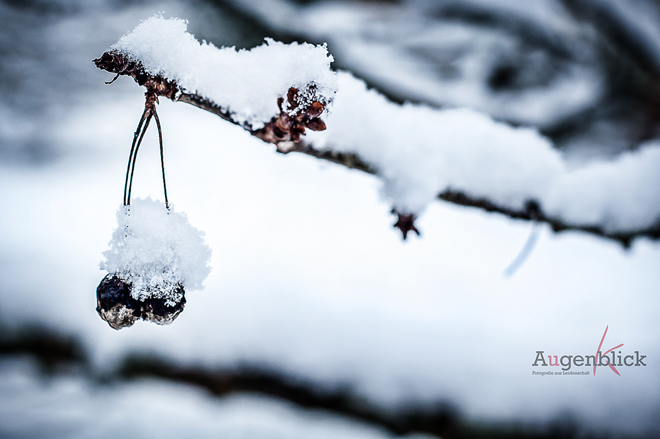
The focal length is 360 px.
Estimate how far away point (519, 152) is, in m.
0.093
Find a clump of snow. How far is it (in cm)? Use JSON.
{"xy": [231, 68], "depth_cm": 6.9}
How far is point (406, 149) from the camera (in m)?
0.081
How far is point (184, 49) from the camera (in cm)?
6.8
